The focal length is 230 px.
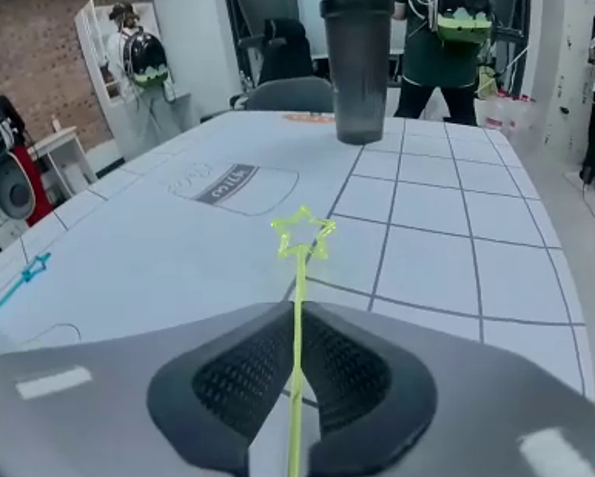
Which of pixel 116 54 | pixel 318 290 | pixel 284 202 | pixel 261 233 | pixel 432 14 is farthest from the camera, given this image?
pixel 116 54

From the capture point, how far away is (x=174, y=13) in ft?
6.28

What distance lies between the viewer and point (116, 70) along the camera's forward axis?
1.78 meters

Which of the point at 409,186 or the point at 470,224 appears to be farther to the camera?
the point at 409,186

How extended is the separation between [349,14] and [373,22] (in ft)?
0.10

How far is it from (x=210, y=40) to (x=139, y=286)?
3.28 m

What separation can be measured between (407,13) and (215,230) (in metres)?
1.59

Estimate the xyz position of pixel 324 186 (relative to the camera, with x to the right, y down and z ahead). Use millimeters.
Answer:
(28, -53, 232)

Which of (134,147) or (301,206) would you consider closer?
(301,206)

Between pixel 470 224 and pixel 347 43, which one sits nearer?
pixel 470 224

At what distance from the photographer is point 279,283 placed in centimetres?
15.8

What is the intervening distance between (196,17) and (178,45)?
0.50 meters

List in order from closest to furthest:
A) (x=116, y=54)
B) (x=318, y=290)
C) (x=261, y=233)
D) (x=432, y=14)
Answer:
(x=318, y=290)
(x=261, y=233)
(x=432, y=14)
(x=116, y=54)

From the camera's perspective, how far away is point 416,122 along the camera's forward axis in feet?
1.09

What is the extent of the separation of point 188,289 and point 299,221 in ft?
0.33

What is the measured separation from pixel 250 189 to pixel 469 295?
216mm

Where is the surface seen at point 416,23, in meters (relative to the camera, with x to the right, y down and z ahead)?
(0.678, -1.140, 0.849)

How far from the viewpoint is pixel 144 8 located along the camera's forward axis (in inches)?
66.73

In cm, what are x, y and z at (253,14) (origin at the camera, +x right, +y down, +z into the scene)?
(-57.5, -274.1, 203.9)

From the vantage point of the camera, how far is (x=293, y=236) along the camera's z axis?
0.612ft

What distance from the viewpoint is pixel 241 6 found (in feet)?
6.52

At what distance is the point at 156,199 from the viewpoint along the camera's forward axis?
25.3 cm

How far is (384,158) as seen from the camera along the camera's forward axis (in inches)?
10.25
